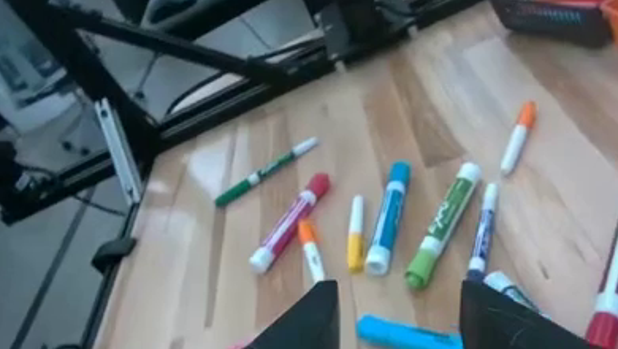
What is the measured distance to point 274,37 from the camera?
1106mm

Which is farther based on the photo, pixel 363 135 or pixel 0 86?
pixel 0 86

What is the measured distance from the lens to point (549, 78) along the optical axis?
0.479m

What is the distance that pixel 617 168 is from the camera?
1.188 ft

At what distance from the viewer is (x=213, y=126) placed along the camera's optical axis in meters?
0.759

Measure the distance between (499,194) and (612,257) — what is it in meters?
0.112

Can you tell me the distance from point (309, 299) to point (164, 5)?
1118 mm

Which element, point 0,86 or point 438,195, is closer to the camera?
point 438,195

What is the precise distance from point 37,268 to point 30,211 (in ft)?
6.523

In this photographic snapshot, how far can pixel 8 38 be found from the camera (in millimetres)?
3111

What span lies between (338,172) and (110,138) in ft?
1.160

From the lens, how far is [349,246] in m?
0.425

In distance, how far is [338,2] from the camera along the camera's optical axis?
2.244ft

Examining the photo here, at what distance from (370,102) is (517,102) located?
0.590ft

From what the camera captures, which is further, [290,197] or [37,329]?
[37,329]

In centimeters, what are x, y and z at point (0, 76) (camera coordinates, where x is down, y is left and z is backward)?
(-57.9, 184.1, -326.6)

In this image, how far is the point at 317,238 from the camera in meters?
0.465

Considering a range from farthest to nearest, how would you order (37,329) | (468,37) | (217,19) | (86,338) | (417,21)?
(37,329)
(217,19)
(417,21)
(468,37)
(86,338)

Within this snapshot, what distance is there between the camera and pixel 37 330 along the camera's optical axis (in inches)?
84.81

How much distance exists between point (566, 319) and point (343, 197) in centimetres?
24.2

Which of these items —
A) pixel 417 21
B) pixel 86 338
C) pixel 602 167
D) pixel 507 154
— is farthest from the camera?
pixel 417 21

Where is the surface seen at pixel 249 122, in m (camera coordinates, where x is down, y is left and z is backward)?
(-0.069, 0.079, -0.715)

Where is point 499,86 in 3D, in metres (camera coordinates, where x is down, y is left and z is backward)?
(-0.088, -0.193, -0.508)
